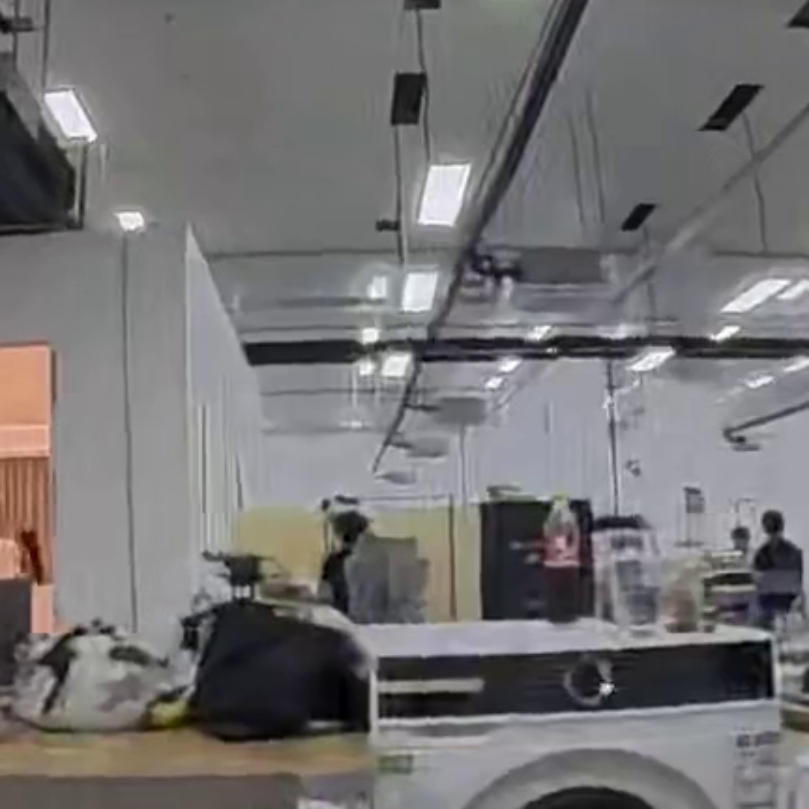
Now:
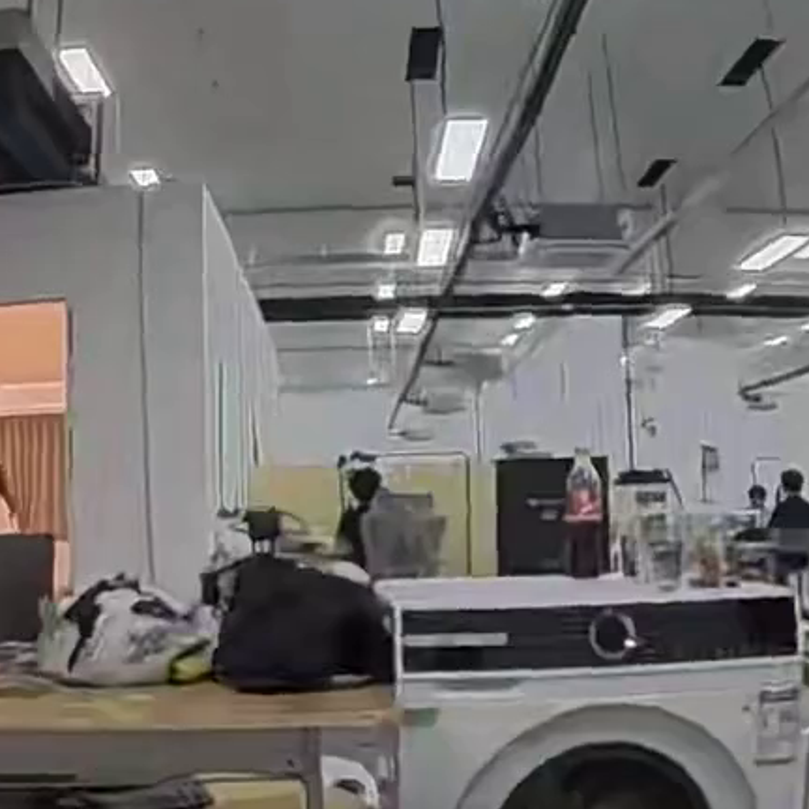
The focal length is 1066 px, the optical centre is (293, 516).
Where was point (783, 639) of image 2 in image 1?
[760, 683]
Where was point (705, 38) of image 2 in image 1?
[686, 83]
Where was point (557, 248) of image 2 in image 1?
[540, 291]
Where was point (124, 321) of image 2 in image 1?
[108, 364]
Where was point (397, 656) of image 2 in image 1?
[373, 702]
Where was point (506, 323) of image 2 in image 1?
[490, 366]
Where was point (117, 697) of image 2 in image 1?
[93, 742]
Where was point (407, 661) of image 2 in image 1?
[383, 708]
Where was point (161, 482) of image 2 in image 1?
[145, 525]
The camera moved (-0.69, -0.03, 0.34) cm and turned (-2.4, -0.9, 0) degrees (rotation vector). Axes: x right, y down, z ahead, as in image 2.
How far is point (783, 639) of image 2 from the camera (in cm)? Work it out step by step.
Same point in image 1: (760, 683)
Lens distortion: too large to triangulate
Estimated depth ≈ 140.6 cm
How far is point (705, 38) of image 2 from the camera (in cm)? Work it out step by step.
Same point in image 1: (686, 83)
Lens distortion: too large to triangulate
Estimated depth ≈ 806.5 cm
